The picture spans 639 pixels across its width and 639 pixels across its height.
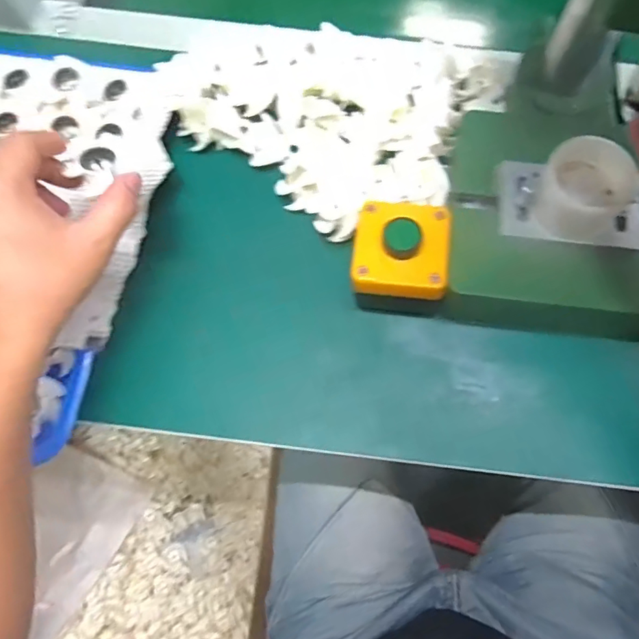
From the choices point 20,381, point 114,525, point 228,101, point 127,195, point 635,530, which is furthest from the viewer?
point 114,525

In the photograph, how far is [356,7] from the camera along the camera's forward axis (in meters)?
0.807

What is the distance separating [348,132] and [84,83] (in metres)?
0.225

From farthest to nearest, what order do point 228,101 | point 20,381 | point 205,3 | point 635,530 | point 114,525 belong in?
point 114,525 → point 205,3 → point 635,530 → point 228,101 → point 20,381

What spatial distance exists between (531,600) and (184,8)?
2.820 feet

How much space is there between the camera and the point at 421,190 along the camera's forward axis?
391 mm

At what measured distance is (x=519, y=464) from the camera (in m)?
0.355

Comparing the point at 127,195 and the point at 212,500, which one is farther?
the point at 212,500

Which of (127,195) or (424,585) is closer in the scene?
(127,195)

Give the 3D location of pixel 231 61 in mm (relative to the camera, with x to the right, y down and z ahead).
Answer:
(-74, -233, 475)

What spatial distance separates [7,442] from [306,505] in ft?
1.022

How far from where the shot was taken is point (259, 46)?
18.94 inches

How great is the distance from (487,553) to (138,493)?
25.29 inches

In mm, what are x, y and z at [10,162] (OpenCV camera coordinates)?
(-165, -85, 302)

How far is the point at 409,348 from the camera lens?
39.1 centimetres

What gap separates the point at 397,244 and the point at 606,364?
194 millimetres

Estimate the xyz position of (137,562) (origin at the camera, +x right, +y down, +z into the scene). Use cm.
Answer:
(-30.6, 42.7, 90.2)

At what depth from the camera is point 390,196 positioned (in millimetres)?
396

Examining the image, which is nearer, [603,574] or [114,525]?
[603,574]

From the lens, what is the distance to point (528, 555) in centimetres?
48.9

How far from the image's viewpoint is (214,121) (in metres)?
0.440

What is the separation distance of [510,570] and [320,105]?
19.23 inches

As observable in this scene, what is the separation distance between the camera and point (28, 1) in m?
0.508
